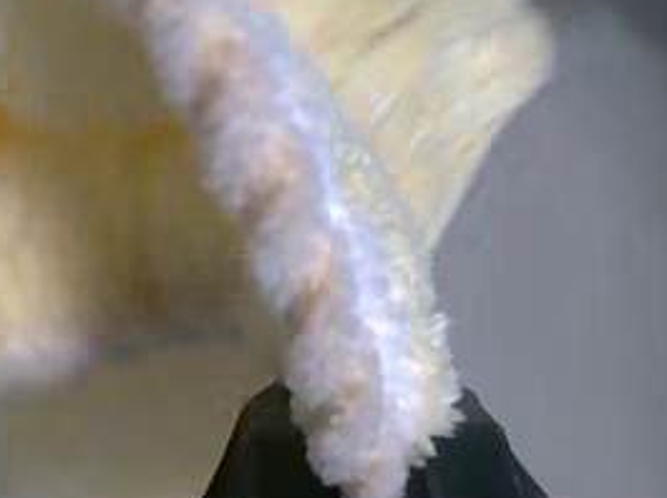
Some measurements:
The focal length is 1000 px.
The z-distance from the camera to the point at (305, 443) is 2.8 inches.
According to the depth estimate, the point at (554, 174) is 11.9 inches from the camera.
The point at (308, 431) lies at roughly 2.8 inches from the camera.
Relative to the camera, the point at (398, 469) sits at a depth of 2.8 inches.
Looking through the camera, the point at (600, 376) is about 11.2 inches away.
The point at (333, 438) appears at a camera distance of 2.8 inches.
